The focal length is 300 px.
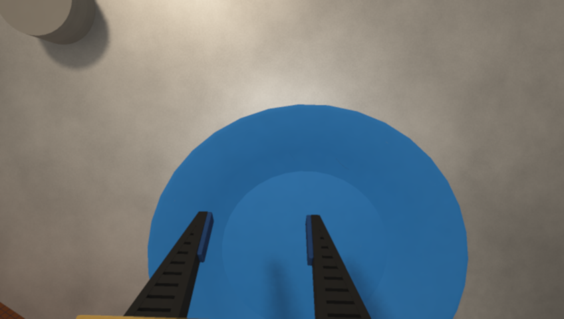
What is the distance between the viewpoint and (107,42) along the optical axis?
19.9 cm

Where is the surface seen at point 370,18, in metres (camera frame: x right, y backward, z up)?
(0.058, -0.194, 0.092)

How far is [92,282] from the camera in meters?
0.222

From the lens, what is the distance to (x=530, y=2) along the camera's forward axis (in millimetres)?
191

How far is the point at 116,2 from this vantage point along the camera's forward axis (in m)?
0.196

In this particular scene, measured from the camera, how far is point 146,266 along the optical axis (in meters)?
0.220

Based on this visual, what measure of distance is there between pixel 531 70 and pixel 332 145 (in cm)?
14.2

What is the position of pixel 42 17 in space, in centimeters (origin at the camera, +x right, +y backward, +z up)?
(-14.3, -17.7, 8.5)

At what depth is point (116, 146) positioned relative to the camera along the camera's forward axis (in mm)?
208

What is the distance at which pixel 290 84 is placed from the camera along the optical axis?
0.658 ft

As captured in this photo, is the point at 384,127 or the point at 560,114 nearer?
the point at 384,127

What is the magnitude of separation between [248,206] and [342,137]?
80 mm

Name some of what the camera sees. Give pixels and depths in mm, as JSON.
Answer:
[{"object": "plate", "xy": [334, 179], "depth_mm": 205}]

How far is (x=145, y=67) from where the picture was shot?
20.1 cm

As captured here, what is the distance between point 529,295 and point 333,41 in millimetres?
233

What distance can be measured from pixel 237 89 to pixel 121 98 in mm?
80

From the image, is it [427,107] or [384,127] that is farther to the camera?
[427,107]

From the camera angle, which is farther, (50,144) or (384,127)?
(50,144)
